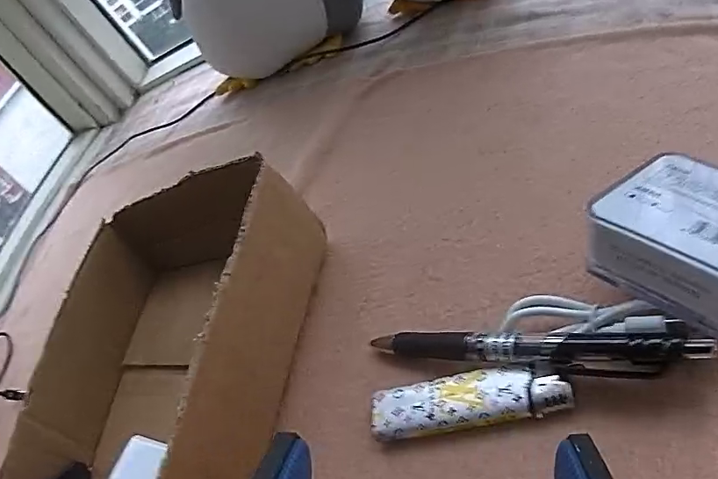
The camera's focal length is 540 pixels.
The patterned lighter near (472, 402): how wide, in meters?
0.022 m, roughly.
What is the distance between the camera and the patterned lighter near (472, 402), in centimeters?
Roughly 20.4 cm.
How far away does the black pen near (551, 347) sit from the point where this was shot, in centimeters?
It's 19.3 cm away.
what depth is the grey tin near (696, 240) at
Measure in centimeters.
16.1 cm.
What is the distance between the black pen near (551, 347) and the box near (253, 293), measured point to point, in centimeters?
Close to 13.1 cm.
